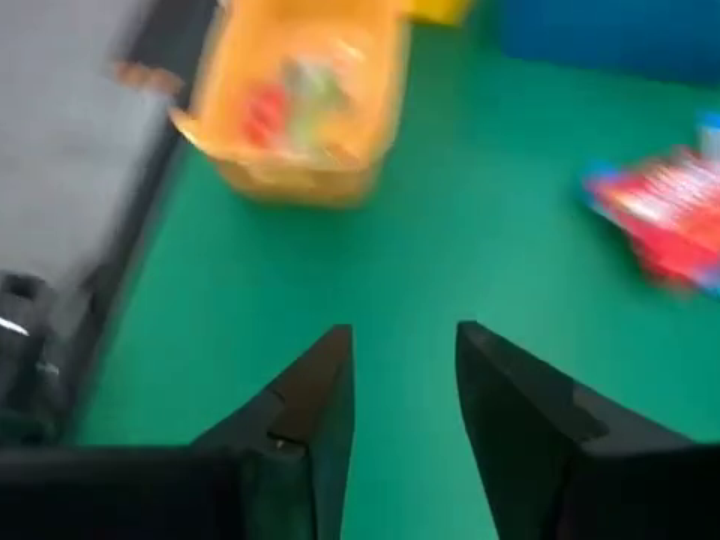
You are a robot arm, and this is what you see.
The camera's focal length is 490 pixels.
For this image, determine the depth of the orange tray at column 305, row 171. No need to be exact.

25 centimeters.

What's the depth of pixel column 203, row 413 in this frame? No need to be exact.

25 centimeters.

Calculate the distance from the orange tray at column 305, row 171 to pixel column 333, row 99. No need to be exact.

6 centimeters.

